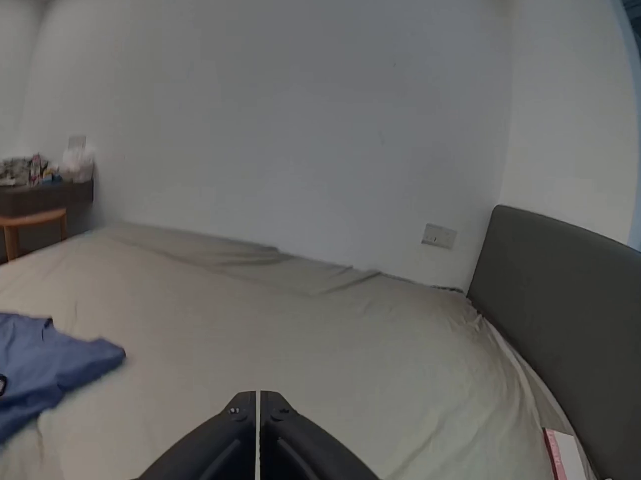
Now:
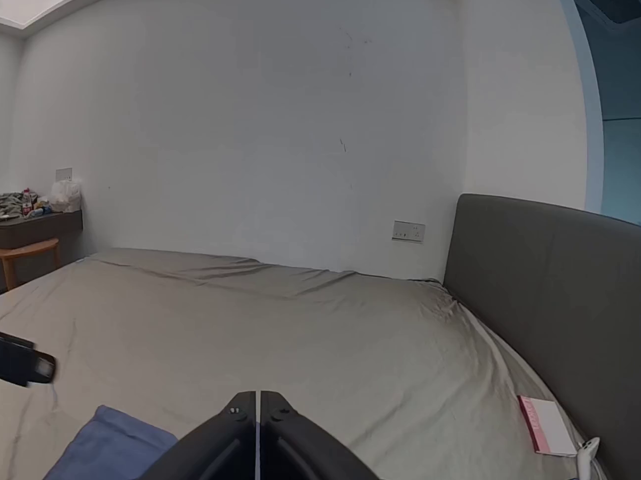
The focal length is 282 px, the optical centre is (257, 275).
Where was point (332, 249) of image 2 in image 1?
[358, 246]
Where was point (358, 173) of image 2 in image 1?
[393, 169]
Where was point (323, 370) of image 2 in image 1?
[355, 386]
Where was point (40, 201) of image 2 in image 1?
[50, 168]
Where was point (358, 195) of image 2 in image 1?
[391, 192]
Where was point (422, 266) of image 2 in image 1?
[448, 274]
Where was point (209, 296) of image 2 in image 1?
[227, 287]
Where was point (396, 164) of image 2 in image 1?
[434, 164]
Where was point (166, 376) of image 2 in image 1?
[179, 383]
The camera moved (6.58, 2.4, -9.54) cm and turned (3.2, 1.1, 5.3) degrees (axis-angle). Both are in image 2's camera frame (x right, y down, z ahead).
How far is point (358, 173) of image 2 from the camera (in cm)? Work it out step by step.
In image 1: (393, 169)
Lens distortion: too large to triangulate
Estimated depth ~ 130.2 cm
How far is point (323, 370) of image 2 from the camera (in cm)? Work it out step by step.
In image 1: (355, 386)
Lens distortion: too large to triangulate
Estimated depth ~ 65.9 cm
